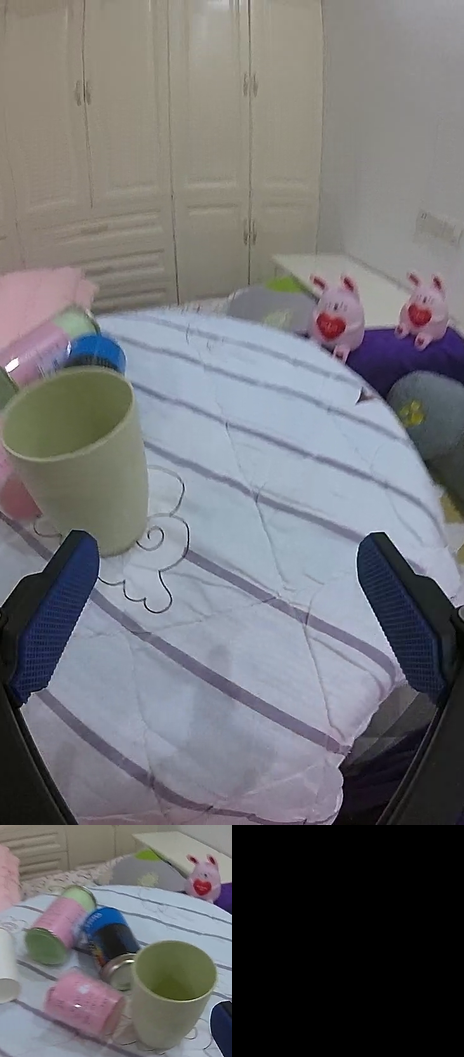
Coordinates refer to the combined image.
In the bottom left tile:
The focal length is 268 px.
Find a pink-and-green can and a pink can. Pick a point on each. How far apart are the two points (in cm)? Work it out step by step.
Pink-and-green can: at (56, 926), depth ≈ 36.0 cm
Pink can: at (82, 1006), depth ≈ 26.0 cm
Gap in the image plane ≈ 9.0 cm
Depth gap = 36.0 − 26.0 = 10.0 cm
Straight-line distance = √(gap in the image plane² + depth gap²) = √(9.0² + 10.0²) = 13.5 cm
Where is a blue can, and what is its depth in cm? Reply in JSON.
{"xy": [111, 945], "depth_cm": 33.1}
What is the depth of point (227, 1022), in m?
0.10
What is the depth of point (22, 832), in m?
1.83
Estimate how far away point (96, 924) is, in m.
0.37
